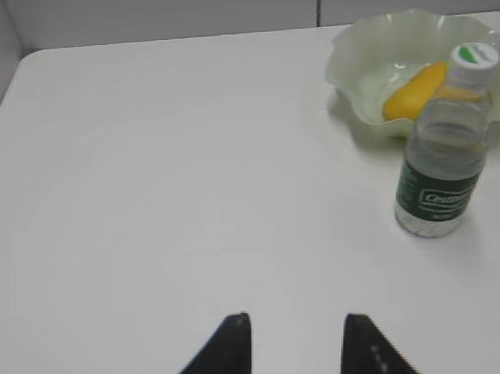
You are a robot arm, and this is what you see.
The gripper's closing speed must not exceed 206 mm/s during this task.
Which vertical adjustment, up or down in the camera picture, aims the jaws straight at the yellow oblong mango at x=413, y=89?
Up.

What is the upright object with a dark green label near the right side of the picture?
It is a clear plastic bottle with a white cap.

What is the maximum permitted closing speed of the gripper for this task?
206 mm/s

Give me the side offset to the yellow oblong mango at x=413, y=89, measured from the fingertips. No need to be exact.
13 centimetres to the right.

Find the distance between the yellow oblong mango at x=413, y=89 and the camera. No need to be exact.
50 centimetres.

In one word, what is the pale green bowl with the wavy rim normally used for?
Holding

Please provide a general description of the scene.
A plain white surface occupies most of the view, with the dark tips of a gripper visible at the bottom edge. On the right, a clear bottle with a green label stands in front of a pale green, wavy-rimmed bowl. The bowl contains a yellow object.

